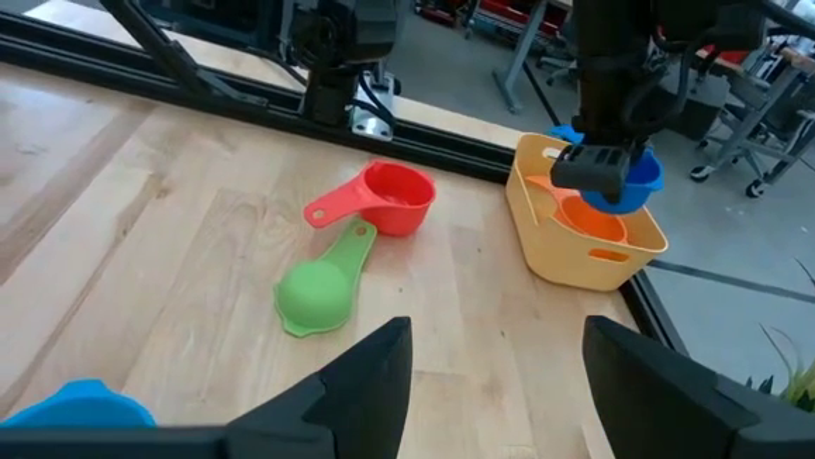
In image pixel coordinates, with x growing rightward, does the red measuring cup at <389, 182> have a smaller x value than the blue cup at <86, 406>? No.
Is 'go right' good advice for getting the gripper to the blue cup at <86, 406>, judging by the camera view? No.
Annotating this image, I draw a line starting at the gripper and ending at the red measuring cup at <389, 182>. Does it head right or left? Left.
